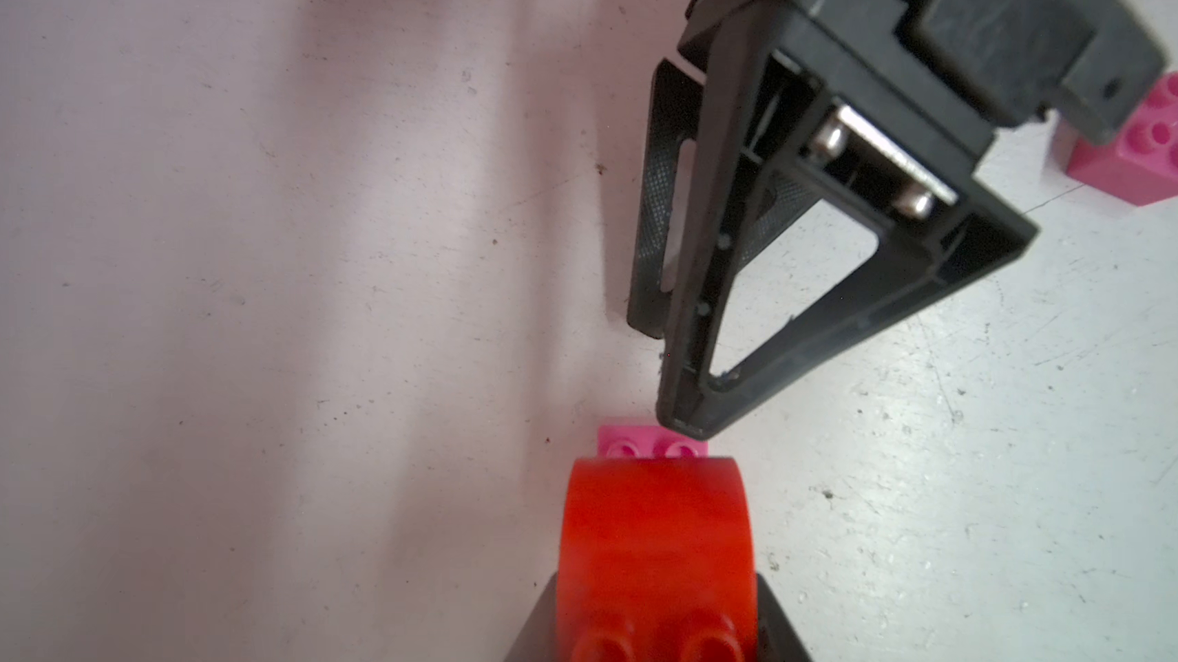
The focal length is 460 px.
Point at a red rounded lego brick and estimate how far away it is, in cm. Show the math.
Pixel: (655, 579)
Endpoints: (557, 606), (756, 606)
Size in the image = 756 − 557 = 199 px
True size ≈ 3.0 cm
Depth = focal length × true size ÷ size in the image = 460 × 3.0 ÷ 199 = 6.9 cm
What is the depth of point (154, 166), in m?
0.168
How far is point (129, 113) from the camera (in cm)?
16.8
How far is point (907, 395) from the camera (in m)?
0.169
